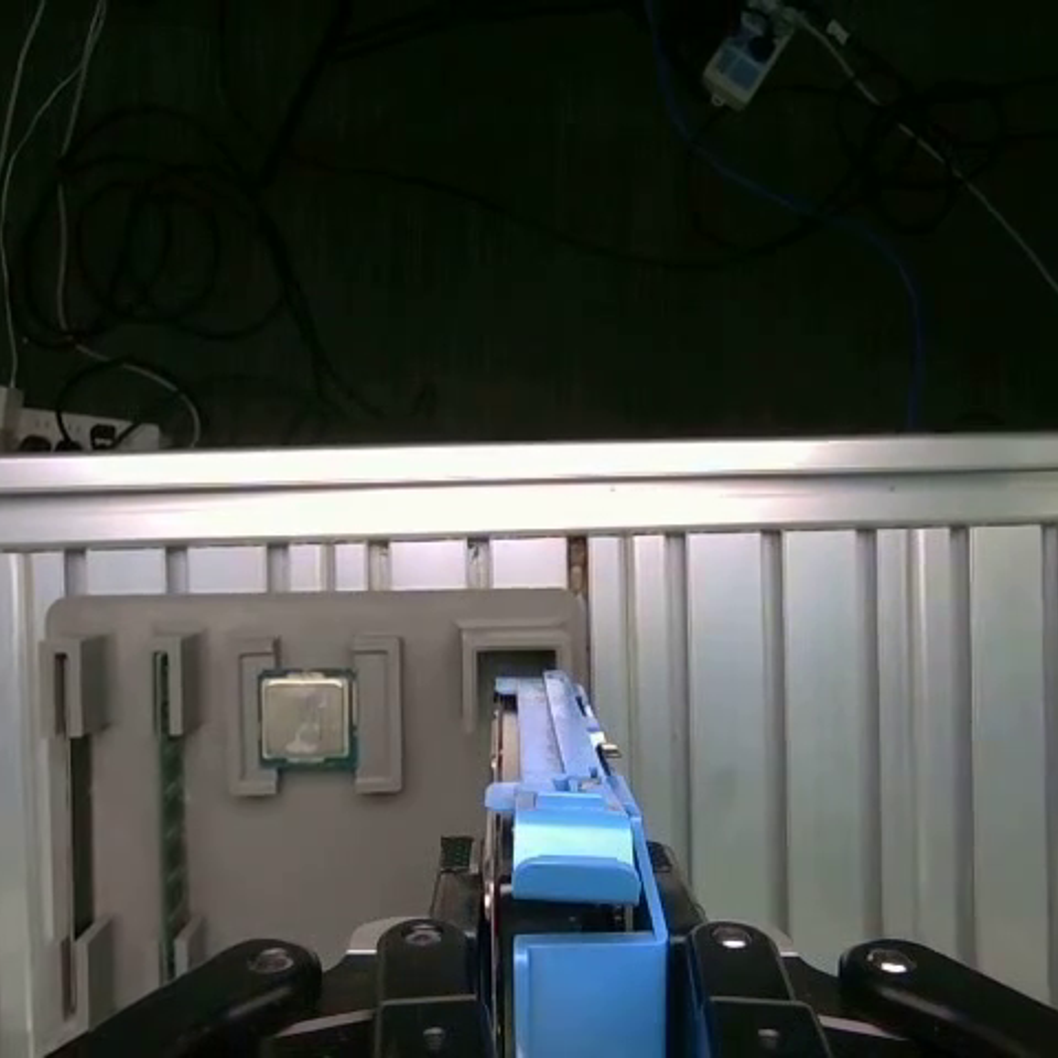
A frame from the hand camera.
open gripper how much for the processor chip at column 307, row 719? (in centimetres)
3.6
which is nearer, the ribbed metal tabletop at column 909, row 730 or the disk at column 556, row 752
disk
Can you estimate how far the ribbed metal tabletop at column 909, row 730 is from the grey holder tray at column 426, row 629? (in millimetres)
205
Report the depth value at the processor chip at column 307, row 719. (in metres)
0.327
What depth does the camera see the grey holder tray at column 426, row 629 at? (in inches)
13.4
